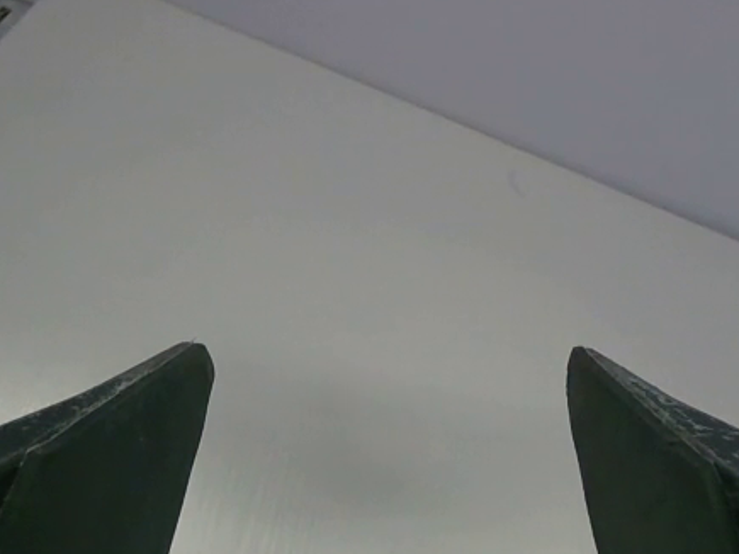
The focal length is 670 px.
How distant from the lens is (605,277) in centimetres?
64.4

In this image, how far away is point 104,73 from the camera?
58.3cm

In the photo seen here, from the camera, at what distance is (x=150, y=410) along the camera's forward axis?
12.1 centimetres

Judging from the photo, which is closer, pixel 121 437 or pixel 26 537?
pixel 26 537

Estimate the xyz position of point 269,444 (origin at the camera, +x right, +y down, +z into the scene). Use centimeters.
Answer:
(-6.5, 11.0, 44.2)

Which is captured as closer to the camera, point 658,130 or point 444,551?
point 444,551

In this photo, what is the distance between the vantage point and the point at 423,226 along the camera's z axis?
0.602 metres

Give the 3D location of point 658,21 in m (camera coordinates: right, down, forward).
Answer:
(0.268, -0.237, 0.598)

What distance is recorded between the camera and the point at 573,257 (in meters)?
0.646

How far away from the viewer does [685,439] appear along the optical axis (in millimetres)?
89

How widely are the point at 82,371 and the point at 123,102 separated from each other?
0.822 feet

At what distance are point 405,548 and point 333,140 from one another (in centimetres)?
36.8

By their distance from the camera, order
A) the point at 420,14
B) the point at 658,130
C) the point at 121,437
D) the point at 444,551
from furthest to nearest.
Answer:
the point at 658,130
the point at 420,14
the point at 444,551
the point at 121,437

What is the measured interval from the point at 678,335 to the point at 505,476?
0.268m

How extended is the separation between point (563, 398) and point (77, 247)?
391 mm

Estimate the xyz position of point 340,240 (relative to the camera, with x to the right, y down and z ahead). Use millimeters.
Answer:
(-23, -30, 561)

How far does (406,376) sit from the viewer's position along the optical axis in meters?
0.505

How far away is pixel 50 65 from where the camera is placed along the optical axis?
568 millimetres

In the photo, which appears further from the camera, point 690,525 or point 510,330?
point 510,330

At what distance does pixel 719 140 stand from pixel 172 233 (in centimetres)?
56.3

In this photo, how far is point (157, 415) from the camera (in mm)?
123

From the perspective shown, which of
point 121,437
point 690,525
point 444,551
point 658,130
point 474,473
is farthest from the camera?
point 658,130

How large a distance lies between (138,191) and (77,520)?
460mm
